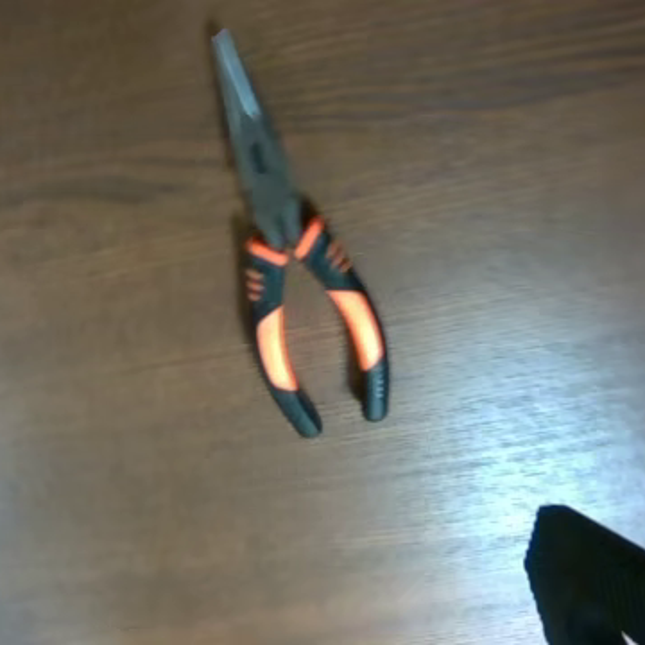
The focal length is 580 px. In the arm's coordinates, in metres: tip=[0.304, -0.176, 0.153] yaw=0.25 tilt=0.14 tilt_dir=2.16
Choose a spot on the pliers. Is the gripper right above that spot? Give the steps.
Pliers: pixel (291, 224)
Going straight down, the gripper lands at: (266, 299)
Error right in the image ≈ 0.009 m
Error up in the image ≈ 0.030 m
Image right, in the arm's axes = (cos(yaw), sin(yaw)) = (cos(0.25), sin(0.25)) = (0.969, 0.247)
Image up, in the arm's axes = (-sin(yaw), cos(yaw)) = (-0.247, 0.969)
Move = error right × image right + error up × image up = 0.009 × (0.969, 0.247) + 0.030 × (-0.247, 0.969) = (0.001, 0.031) m
Goal = tip + move = (0.304, -0.176) + (0.001, 0.031) = (0.305, -0.145) m
Distance to move = √(0.001² + 0.031²) = 0.031 m
Lined up (within 0.02 m)? 0.031 ≥ 0.02, so no
